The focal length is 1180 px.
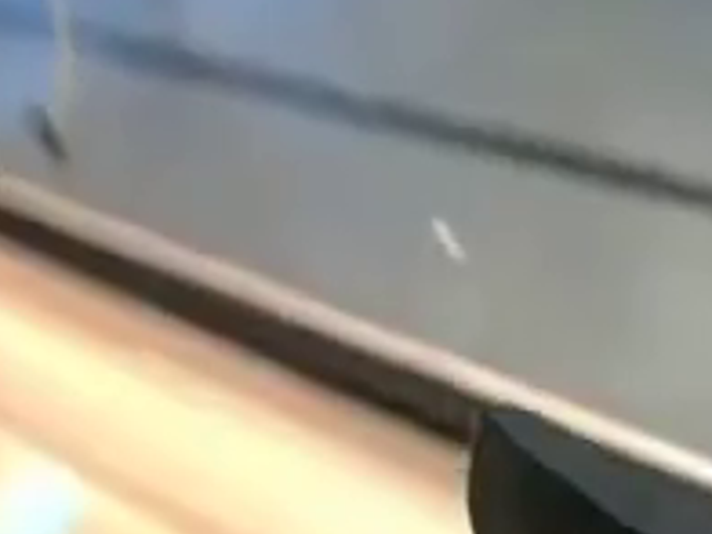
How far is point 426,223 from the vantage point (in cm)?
216.3

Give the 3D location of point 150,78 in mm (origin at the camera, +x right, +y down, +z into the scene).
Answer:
(-492, -450, 2762)

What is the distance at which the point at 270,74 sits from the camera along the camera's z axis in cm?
269.3

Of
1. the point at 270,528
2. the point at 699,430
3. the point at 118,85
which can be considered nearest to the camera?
the point at 270,528

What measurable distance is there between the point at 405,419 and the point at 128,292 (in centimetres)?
17.3

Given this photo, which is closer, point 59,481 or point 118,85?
point 59,481

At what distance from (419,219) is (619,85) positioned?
0.57 meters

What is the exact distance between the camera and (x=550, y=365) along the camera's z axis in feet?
6.05

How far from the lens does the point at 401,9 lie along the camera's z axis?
9.442 ft

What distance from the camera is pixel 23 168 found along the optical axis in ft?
8.14

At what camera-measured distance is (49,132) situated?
261.7 cm

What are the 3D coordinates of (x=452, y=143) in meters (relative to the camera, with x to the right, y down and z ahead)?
(0.175, -0.242, 2.372)

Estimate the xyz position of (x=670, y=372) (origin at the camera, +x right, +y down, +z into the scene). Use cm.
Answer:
(43.8, 15.1, 180.8)

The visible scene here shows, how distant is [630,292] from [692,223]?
205 mm

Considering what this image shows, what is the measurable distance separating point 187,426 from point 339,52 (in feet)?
7.47

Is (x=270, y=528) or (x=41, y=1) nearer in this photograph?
(x=270, y=528)

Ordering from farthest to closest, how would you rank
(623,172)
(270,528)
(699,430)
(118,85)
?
1. (118,85)
2. (623,172)
3. (699,430)
4. (270,528)

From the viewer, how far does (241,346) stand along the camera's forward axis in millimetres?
562

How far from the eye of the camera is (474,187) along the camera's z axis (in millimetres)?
2238

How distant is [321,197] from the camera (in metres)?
2.28

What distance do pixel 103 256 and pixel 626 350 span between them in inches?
52.73

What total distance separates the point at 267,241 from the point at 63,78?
37.27 inches

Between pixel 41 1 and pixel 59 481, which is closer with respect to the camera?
pixel 59 481
